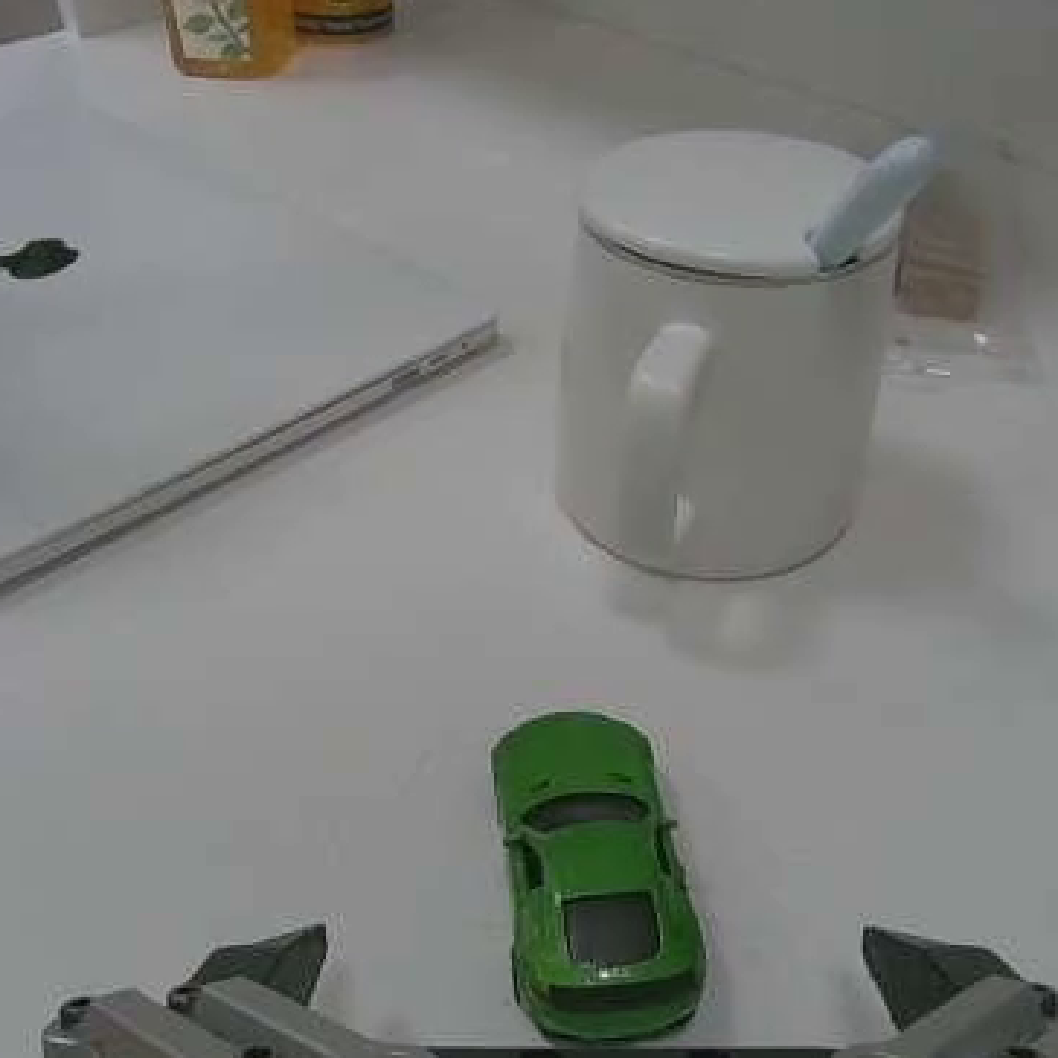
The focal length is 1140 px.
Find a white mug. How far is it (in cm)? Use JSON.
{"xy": [722, 358], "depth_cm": 27.6}
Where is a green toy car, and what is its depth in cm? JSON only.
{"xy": [597, 908], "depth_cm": 22.5}
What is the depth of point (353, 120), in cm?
57.3
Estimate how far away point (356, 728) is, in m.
0.288
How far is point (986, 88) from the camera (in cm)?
53.9
